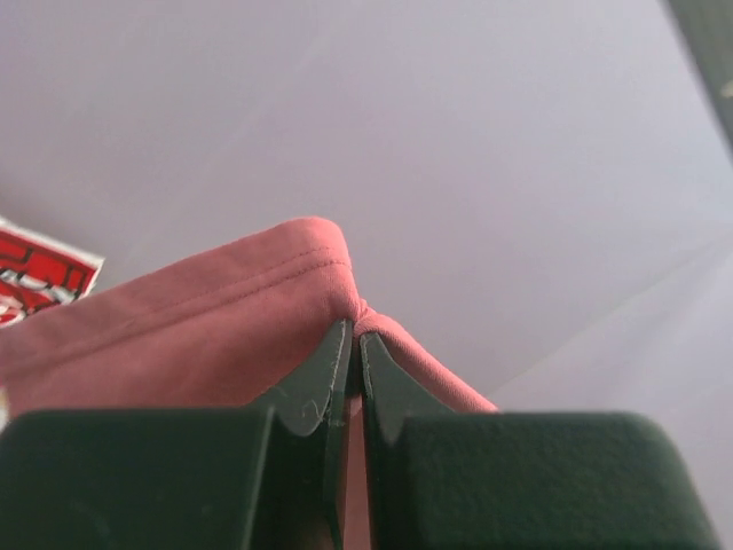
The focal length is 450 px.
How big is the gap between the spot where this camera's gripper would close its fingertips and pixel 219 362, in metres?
0.047

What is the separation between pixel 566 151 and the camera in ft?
2.609

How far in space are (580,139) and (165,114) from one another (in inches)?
27.06

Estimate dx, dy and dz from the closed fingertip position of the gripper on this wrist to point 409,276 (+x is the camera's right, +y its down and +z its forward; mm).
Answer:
(103, -23, 734)

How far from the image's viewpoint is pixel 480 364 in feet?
3.420

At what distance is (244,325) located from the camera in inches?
5.96

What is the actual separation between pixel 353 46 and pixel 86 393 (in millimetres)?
628

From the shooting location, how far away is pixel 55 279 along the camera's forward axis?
0.649 m

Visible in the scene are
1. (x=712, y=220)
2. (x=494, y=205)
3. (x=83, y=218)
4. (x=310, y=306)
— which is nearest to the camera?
(x=310, y=306)

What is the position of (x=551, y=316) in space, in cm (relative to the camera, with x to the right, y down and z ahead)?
(43.1, 8.3, 99.4)

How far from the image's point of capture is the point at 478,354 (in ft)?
3.355

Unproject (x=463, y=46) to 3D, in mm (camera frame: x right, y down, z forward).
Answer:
(160, -352, 674)

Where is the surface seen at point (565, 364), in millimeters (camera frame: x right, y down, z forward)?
(474, 195, 1019)

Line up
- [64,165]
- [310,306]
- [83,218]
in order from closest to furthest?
[310,306], [64,165], [83,218]

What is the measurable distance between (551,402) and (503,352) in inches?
5.80

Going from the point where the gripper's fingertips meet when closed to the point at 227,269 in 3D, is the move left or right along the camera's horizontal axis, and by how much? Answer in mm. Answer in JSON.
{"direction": "left", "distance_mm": 45}

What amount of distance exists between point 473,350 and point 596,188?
41.8 cm

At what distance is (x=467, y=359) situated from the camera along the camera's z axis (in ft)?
3.364

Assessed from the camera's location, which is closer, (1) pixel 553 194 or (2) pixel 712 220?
(1) pixel 553 194

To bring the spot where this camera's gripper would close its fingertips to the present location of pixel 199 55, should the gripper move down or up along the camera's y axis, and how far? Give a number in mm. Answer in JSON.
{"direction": "up", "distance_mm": 331}

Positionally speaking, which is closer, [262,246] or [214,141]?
[262,246]

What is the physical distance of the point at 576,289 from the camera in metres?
0.964

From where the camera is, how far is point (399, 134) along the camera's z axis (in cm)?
73.1

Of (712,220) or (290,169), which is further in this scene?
(712,220)

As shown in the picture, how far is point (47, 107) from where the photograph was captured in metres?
0.623

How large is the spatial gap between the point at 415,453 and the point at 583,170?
0.913m

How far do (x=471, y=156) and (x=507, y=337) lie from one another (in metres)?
0.439
